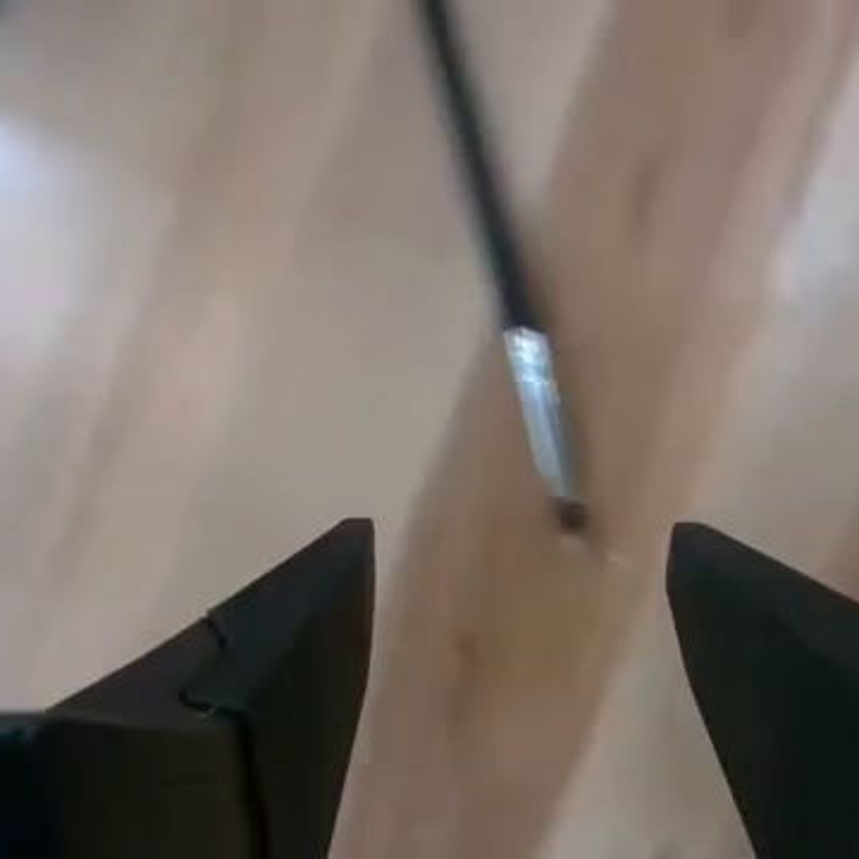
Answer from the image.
Q1. pointing line of jaws within 20 millimeters of the lone paintbrush located at [495, 263]
Return a boolean.
A1. false

Q2. Along the gripper's forward direction, how far do the fingertips have left to the lone paintbrush located at [495, 263]?
A2. around 51 millimeters

